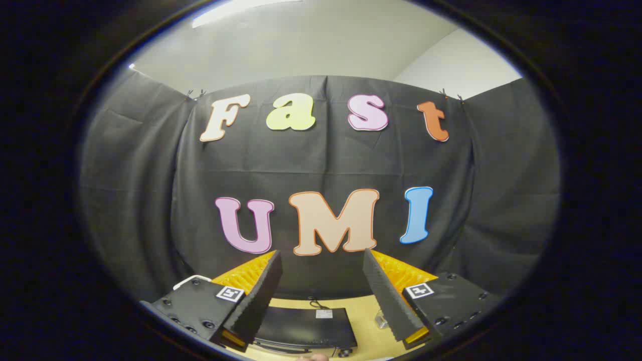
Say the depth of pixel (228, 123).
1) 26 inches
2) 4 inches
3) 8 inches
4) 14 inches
1

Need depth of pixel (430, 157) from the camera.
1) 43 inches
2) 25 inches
2

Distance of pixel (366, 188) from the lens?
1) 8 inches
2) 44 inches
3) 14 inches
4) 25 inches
4

